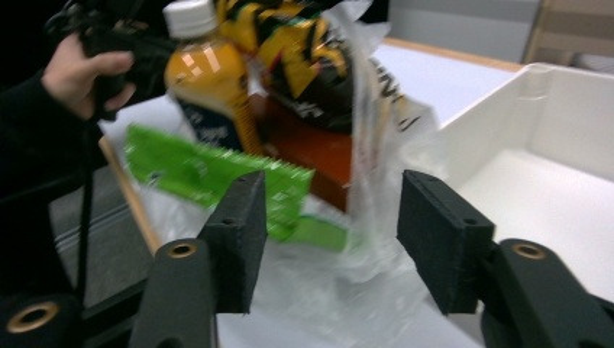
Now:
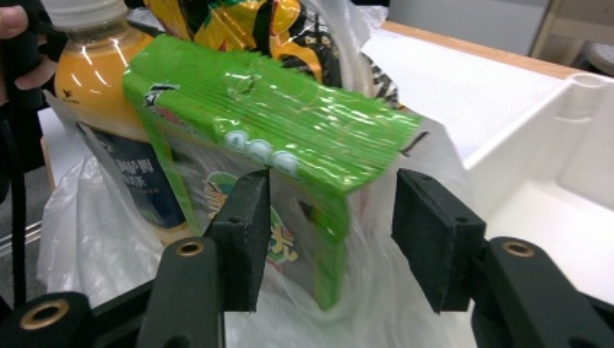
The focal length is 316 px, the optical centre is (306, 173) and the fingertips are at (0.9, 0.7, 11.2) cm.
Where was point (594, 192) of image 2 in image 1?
[553, 153]
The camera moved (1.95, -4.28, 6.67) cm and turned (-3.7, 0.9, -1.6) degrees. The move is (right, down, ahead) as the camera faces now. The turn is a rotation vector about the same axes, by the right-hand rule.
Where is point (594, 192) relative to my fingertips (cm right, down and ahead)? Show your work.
Match in image 1: (553, 153)
Lens distortion: small
Corrected for the turn = (553, 153) rotated by (3.7, -0.9, 1.6) degrees = (547, 140)
Shift in y = 140 - 192 = -52 px
Pixels from centre = 140 - 173 = -33 px
Depth = (focal length · move down - pixels from centre · move ahead) / shift = (316 · (-4.28) - (-33) · 6.67) / (-52) = (-1352.48 - (-220.11)) / (-52) = -1132.37 / (-52) = 21.8 cm
Right of the camera ≈ 20.1 cm
Down from the camera ≈ 1.3 cm
Offset = (right, down, depth) - fingertips = (20.1, 1.3, 21.8) - (0.9, 0.7, 11.2) = (19.2, 0.6, 10.6) cm
Between the fingers? no
